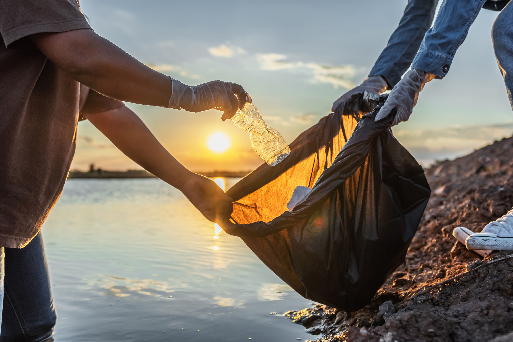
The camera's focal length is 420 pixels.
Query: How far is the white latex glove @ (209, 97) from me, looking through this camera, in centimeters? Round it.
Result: 86cm.
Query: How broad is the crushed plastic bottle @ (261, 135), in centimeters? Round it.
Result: 7cm.
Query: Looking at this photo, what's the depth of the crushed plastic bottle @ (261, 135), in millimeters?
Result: 1227mm.
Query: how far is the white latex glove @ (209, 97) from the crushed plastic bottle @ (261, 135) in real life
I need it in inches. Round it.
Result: 15in.
